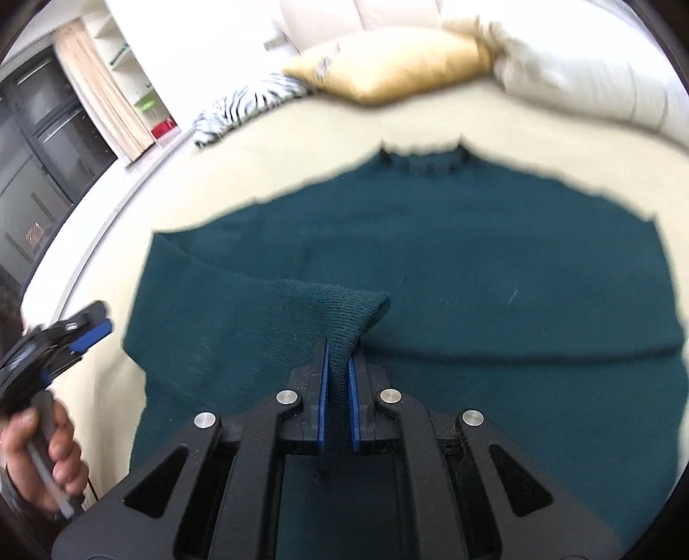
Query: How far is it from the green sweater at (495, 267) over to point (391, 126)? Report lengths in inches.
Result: The 3D distance between the green sweater at (495, 267) and point (391, 126) comes to 9.1 inches.
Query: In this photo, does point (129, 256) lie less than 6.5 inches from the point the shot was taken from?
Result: No.
